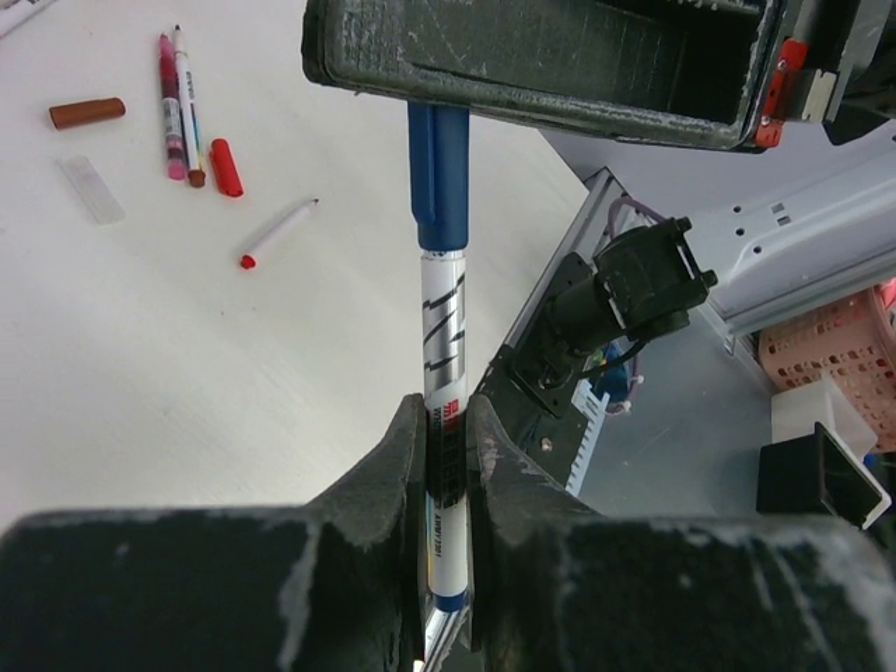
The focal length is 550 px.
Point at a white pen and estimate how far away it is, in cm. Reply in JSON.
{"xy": [277, 231], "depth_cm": 37.6}
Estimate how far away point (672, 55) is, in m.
0.109
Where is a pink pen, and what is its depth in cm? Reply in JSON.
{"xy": [165, 49], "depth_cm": 37.2}
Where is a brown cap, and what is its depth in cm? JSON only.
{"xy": [91, 111], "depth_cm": 32.1}
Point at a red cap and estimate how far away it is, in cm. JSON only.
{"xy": [221, 160], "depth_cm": 36.5}
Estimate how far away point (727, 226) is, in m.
0.410
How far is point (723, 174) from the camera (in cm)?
68.7
